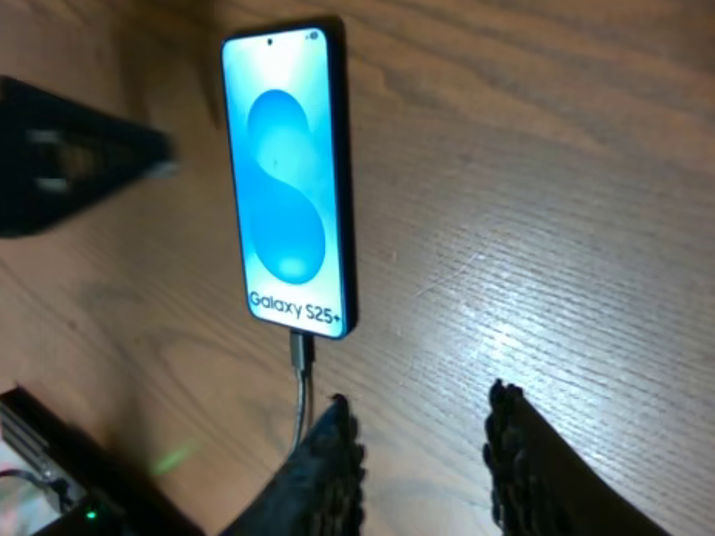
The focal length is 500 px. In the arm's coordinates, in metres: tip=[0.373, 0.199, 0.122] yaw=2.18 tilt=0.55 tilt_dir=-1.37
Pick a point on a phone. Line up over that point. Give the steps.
Phone: at (285, 57)
Where the gripper would land: (566, 281)
Error right in the image ≈ -0.133 m
Error up in the image ≈ 0.095 m
Image right, in the arm's axes = (cos(yaw), sin(yaw)) = (cos(2.18), sin(2.18)) = (-0.572, 0.820)
Image up, in the arm's axes = (-sin(yaw), cos(yaw)) = (-0.820, -0.572)
Move = error right × image right + error up × image up = -0.133 × (-0.572, 0.820) + 0.095 × (-0.820, -0.572) = (-0.002, -0.163) m
New position = tip + move = (0.373, 0.199) + (-0.002, -0.163) = (0.371, 0.036) m
Length of the move = √((-0.002)² + (-0.163)²) = 0.163 m
Lined up before the move (within 0.02 m)? 0.163 ≥ 0.02, so no
